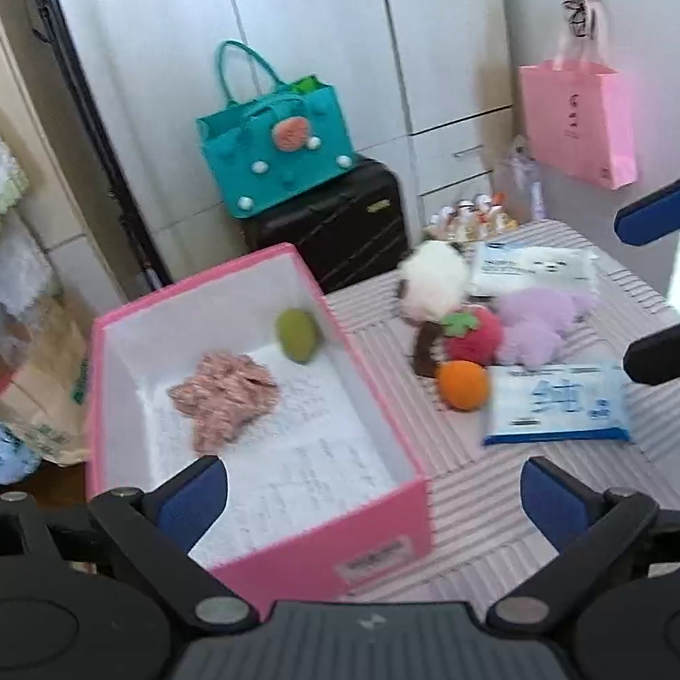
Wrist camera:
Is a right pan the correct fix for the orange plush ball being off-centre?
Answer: yes
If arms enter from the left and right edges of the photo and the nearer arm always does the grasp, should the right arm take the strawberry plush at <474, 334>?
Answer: yes
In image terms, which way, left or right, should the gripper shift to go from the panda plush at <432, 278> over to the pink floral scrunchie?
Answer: left
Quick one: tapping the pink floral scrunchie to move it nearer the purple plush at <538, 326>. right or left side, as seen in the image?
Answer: left
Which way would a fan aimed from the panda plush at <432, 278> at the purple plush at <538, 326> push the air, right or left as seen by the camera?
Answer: right
